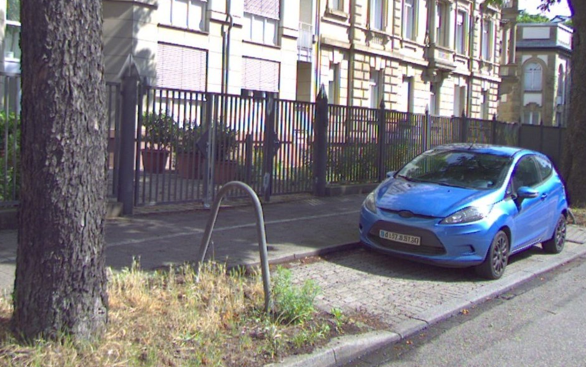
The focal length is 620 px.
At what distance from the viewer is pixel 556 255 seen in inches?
373

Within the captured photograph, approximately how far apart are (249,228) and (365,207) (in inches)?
64.8

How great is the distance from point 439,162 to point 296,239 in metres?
2.96

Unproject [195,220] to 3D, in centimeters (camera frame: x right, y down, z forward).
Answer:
(-144, 53, 906)

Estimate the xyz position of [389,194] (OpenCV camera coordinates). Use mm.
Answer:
(1139, 117, 7952)

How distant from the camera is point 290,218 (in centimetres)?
1004

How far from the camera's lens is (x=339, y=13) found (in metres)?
24.7

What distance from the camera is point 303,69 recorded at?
935 inches

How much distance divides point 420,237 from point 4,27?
11.8 meters

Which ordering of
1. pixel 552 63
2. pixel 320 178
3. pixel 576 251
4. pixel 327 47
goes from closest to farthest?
pixel 576 251
pixel 320 178
pixel 327 47
pixel 552 63

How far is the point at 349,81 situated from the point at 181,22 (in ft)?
31.0

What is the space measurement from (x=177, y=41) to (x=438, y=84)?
18.6 meters

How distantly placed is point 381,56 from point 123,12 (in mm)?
13761

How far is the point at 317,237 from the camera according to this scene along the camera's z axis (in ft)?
27.9

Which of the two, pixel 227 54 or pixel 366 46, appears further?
pixel 366 46

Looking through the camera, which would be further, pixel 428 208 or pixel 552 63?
pixel 552 63

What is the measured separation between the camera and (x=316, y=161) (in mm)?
13559

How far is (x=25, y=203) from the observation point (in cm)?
360

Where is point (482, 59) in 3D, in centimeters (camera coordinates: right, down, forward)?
(1021, -661, 3648)

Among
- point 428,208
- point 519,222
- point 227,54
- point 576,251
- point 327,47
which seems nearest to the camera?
point 428,208

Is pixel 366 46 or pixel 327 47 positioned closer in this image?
pixel 327 47

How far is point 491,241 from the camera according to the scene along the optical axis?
7.46 metres

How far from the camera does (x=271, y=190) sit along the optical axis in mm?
13431
